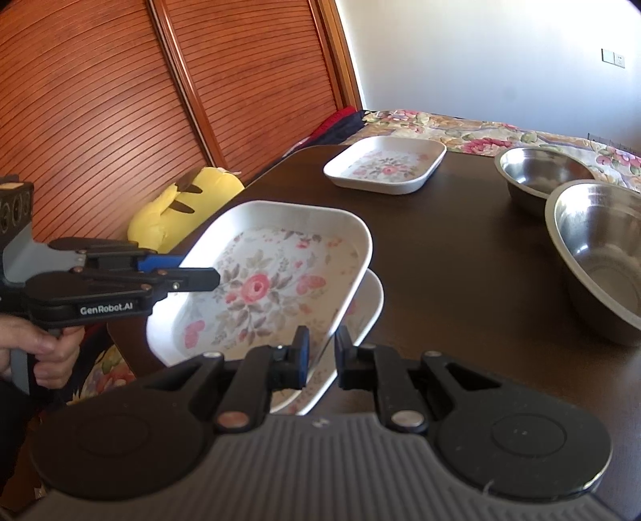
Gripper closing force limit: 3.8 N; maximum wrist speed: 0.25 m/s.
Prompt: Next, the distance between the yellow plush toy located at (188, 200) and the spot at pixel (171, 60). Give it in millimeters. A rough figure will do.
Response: 451

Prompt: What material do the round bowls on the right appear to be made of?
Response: The bowls appear to be made of shiny metal, such as stainless steel.

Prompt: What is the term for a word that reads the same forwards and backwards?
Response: A palindrome

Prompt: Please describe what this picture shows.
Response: A black gripper is in front of a dark table holding white floral trays and two metallic bowls, while a hand at the left holds another gripper that is gripping or touching one of the trays.

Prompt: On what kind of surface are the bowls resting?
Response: The bowls are resting on a dark brown tabletop.

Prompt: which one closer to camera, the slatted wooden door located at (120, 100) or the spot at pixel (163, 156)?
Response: slatted wooden door located at (120, 100)

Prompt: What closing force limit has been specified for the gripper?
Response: The specified closing force limit is 3.8 N.

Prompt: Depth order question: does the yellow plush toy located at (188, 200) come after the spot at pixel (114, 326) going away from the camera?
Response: Yes

